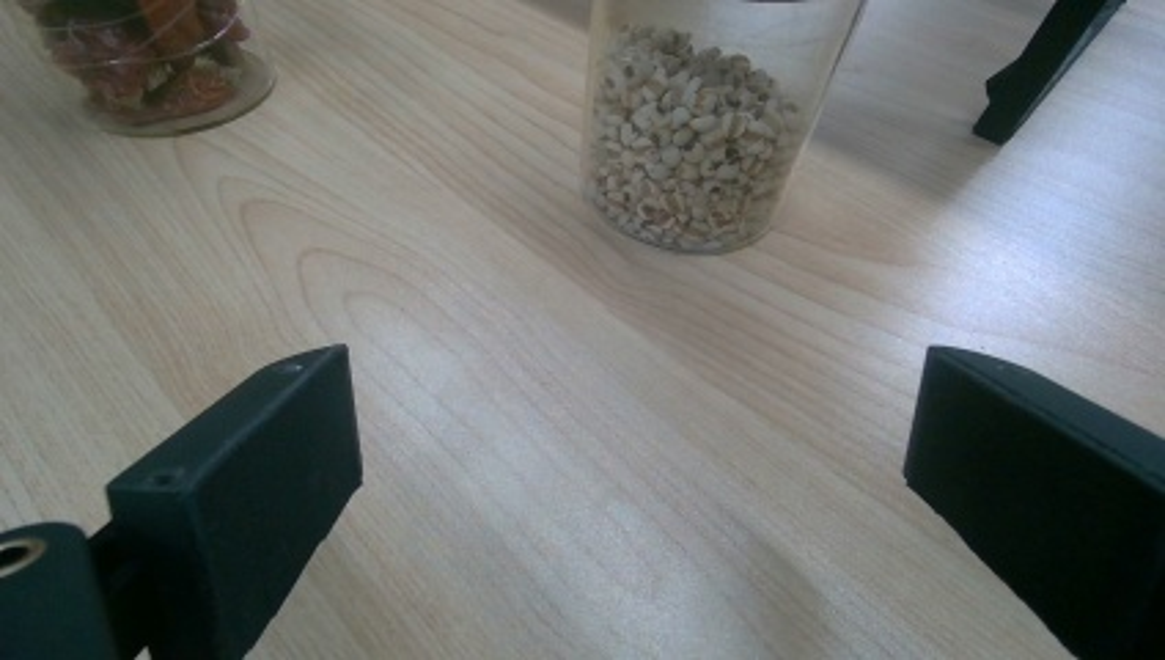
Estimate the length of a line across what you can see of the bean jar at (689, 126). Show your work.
Actual span ≈ 7.3 cm
Edges: (583, 126), (811, 126)
Span in the image = 811 − 583 = 228 px
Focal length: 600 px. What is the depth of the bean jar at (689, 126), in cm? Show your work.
Distance = focal length × actual span ÷ span in the image = 600 × 7.3 ÷ 228 = 19.2 cm
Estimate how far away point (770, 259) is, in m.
0.210
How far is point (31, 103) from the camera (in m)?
0.254
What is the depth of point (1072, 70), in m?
0.318
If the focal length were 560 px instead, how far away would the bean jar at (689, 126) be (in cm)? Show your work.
Distance = focal length × actual span ÷ span in the image = 560 × 7.3 ÷ 228 = 17.9 cm
